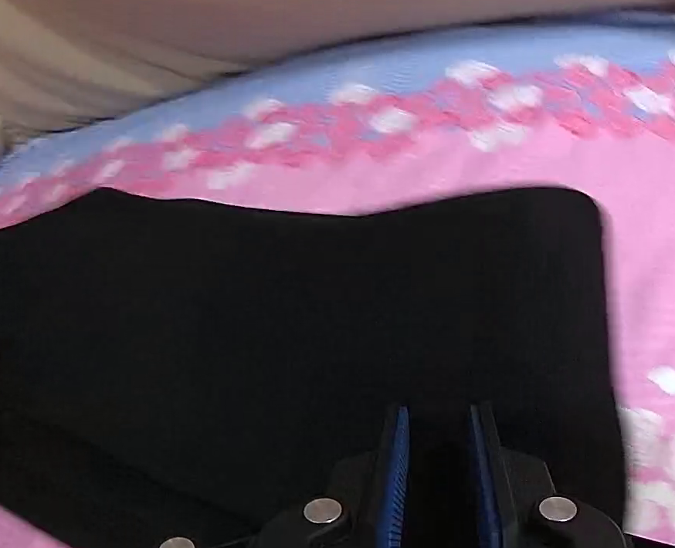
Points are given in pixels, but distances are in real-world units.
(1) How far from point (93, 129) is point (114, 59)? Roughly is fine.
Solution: 13 cm.
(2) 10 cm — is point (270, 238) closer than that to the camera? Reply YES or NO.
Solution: NO.
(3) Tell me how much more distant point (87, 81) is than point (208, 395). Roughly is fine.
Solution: 32 cm.
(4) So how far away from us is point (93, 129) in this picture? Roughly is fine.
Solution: 57 cm.
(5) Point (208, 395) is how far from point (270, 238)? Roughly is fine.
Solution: 8 cm.
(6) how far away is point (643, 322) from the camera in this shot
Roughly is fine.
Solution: 16 cm.
